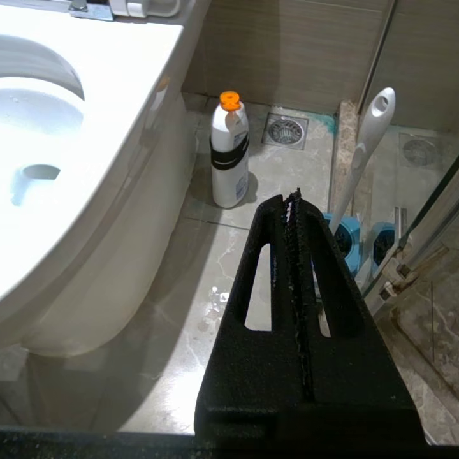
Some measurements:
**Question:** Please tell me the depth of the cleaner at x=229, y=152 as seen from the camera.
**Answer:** approx. 0.706 metres

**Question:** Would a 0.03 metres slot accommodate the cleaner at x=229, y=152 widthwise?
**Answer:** nope

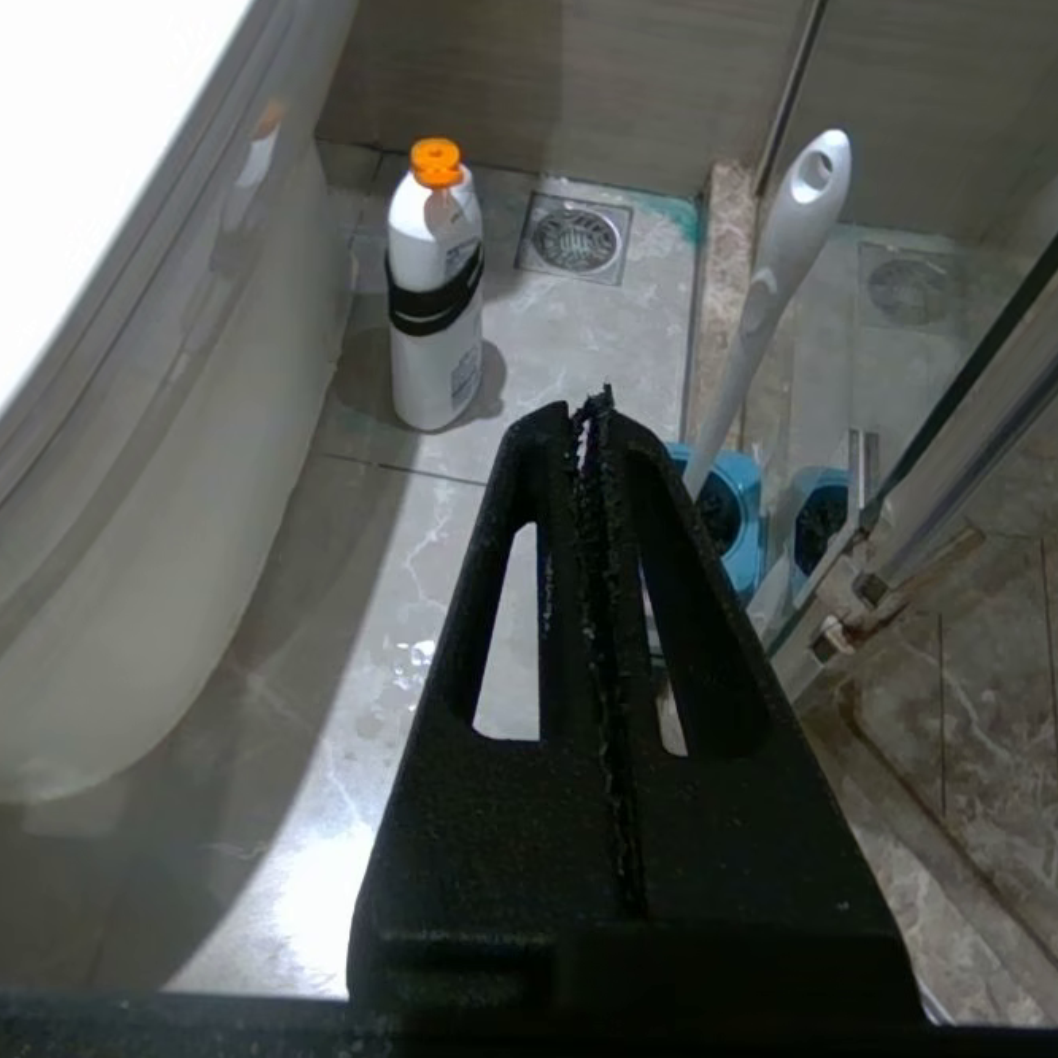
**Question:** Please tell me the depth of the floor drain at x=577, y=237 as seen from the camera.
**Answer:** approx. 0.965 metres

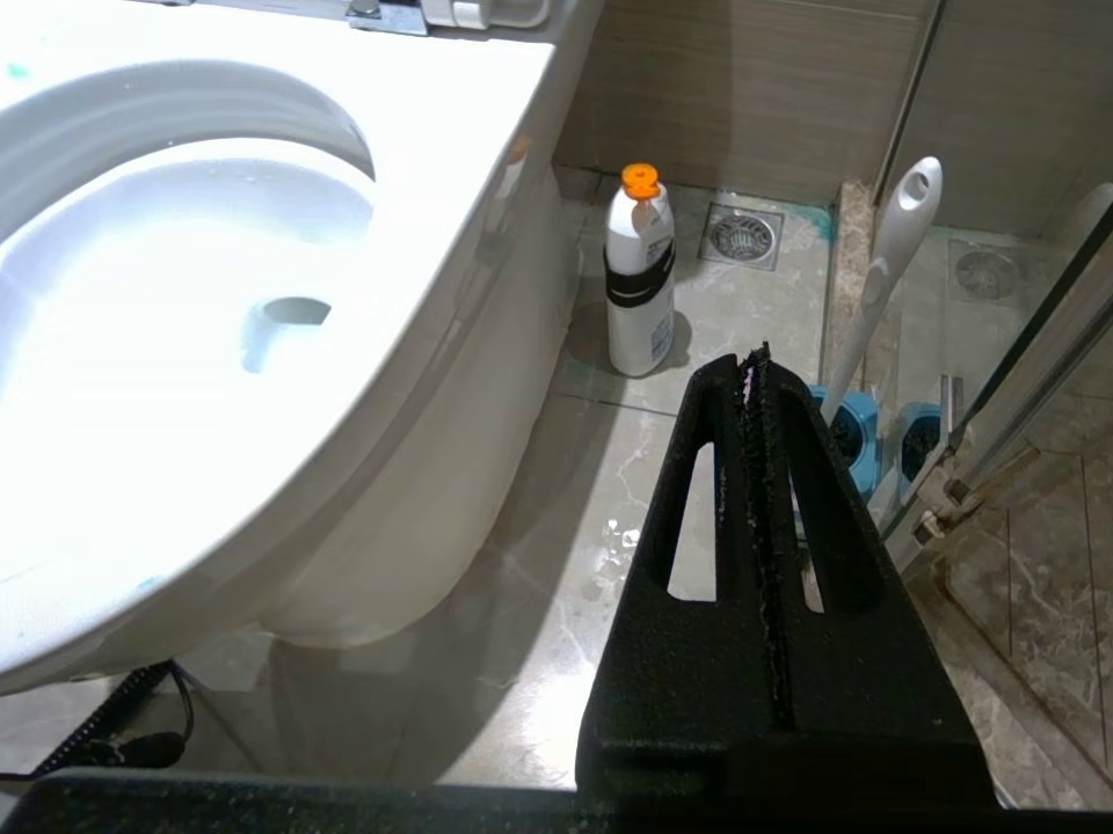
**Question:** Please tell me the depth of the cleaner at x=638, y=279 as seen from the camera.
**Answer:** approx. 0.710 metres

